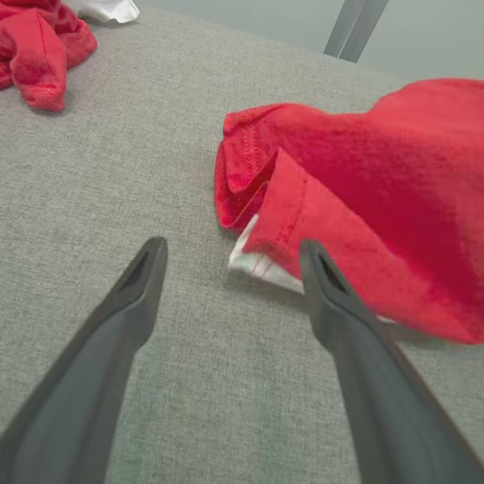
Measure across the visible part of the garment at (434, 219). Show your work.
True size ≈ 13.7 cm
Opposite edges: (434, 80), (434, 334)
Size in pixels = 334 - 80 = 254 px
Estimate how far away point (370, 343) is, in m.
0.07
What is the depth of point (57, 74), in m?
0.20
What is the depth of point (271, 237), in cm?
15.0
